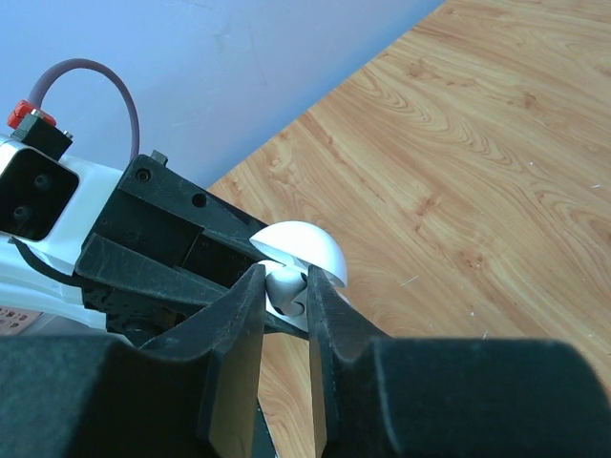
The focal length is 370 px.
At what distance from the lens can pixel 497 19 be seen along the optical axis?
552 mm

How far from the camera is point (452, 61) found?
550mm

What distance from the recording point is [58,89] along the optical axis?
51.9cm

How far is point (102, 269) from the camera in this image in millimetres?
184

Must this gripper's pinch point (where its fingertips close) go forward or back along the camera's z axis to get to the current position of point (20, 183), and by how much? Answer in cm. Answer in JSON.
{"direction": "forward", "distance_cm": 2.2}

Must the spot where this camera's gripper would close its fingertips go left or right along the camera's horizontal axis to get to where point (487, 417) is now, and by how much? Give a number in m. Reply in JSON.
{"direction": "right", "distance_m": 0.021}

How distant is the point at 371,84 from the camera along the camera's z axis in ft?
2.012

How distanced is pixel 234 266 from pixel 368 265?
0.239 m

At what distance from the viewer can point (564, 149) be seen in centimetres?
39.3

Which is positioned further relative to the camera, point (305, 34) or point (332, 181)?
point (305, 34)

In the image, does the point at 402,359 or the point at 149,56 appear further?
the point at 149,56

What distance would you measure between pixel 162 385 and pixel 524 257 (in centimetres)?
38.5

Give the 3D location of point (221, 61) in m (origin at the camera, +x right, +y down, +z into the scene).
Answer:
(-0.129, -0.261, 0.584)

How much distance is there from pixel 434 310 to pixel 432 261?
55mm

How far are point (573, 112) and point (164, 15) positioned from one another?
536mm

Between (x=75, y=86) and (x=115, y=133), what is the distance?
0.085 metres

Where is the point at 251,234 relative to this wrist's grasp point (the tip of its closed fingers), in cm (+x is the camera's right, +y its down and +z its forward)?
(-2.0, -1.6, 4.0)

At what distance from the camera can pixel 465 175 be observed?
0.436m

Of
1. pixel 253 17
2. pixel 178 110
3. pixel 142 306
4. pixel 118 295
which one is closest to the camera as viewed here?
pixel 118 295

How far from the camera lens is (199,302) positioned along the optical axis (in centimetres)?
18.1

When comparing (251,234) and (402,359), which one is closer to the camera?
(402,359)

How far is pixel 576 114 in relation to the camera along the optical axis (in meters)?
0.408

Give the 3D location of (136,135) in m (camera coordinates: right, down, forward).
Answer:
(-0.145, -0.079, 0.322)

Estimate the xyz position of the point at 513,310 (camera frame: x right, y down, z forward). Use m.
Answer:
(0.191, 0.076, 0.335)

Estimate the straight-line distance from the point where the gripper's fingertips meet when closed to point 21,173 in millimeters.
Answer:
133

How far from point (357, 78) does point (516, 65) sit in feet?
0.808

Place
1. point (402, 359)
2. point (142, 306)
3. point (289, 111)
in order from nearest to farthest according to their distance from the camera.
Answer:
point (402, 359) < point (142, 306) < point (289, 111)
